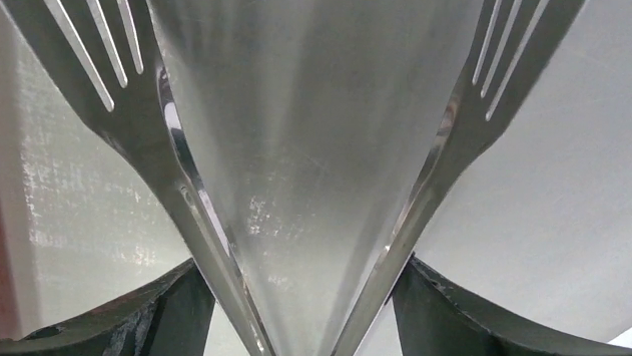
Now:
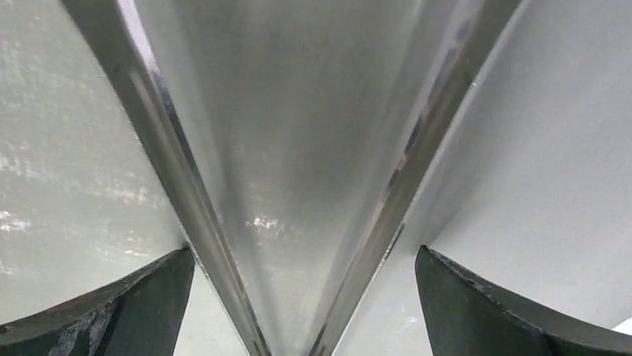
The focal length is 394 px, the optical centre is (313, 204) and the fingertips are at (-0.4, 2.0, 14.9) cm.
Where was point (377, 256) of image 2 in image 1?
[381, 289]
